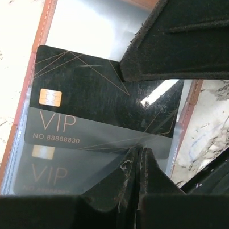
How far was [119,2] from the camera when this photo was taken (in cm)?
15.1

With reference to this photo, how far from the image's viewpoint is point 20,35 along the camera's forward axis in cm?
14.7

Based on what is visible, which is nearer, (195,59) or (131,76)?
(195,59)

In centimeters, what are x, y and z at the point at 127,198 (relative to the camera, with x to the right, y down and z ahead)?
(0.4, 2.6, 7.6)

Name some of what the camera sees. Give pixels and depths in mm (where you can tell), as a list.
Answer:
- dark credit card (98, 108): 155 mm
- clear pocket (92, 17)

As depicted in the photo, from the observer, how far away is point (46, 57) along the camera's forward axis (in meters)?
0.15

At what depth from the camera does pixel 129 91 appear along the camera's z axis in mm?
156

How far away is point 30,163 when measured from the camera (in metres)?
0.15

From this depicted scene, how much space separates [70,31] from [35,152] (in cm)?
7.4

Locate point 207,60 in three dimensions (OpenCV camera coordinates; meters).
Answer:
(0.044, -0.025, 0.112)

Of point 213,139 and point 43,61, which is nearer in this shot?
point 43,61

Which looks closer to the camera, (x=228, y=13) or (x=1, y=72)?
(x=228, y=13)

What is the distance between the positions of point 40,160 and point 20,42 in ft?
0.23

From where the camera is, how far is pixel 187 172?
0.17 meters

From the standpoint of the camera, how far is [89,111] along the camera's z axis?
0.15 meters

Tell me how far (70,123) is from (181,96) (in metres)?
0.07

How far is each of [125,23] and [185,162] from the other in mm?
101

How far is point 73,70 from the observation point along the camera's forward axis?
0.15 m
